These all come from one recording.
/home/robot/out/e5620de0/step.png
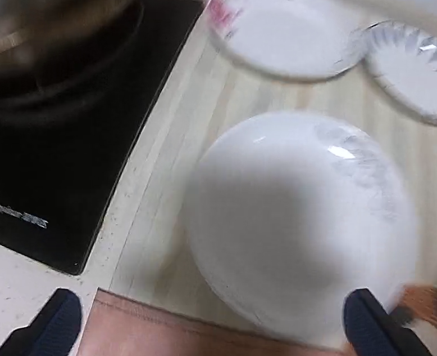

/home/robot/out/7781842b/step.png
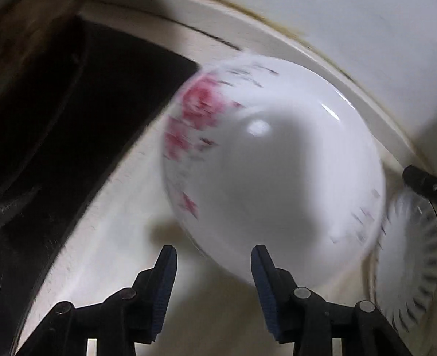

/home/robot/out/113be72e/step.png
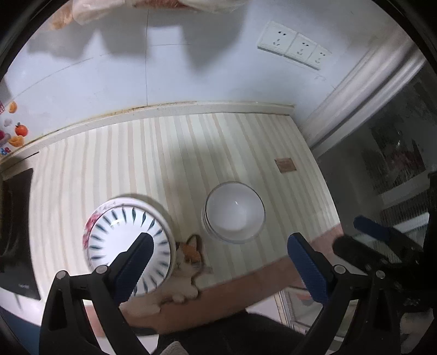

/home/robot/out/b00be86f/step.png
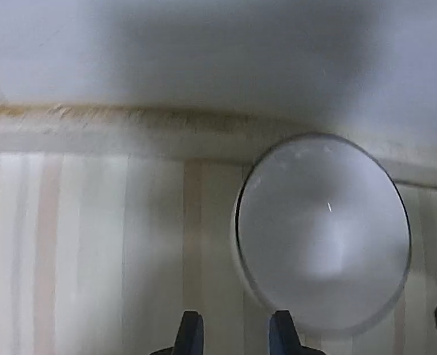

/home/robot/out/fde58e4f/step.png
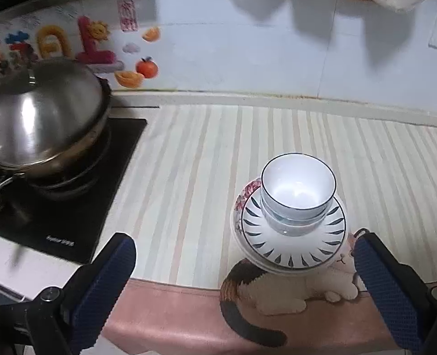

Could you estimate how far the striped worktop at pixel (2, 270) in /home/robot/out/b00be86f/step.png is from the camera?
around 19.2 cm

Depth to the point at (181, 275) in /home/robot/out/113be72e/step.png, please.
around 31.9 cm

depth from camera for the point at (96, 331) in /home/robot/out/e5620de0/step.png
around 27.1 cm

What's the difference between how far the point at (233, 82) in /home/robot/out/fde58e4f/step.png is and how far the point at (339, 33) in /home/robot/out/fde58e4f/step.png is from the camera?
around 15.3 cm

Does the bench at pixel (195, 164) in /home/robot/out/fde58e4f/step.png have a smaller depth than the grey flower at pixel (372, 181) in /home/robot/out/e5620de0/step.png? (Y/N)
N

